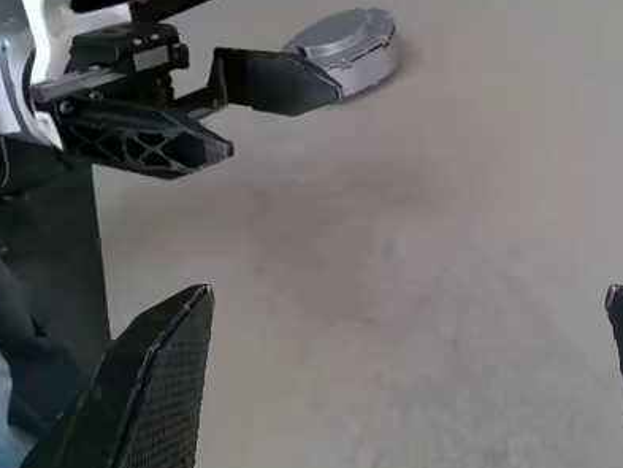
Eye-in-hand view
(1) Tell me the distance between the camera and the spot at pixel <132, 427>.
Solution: Approximately 7.0cm.
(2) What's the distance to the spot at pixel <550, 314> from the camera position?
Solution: Approximately 24.7cm.
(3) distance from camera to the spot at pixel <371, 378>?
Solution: Approximately 25.3cm.
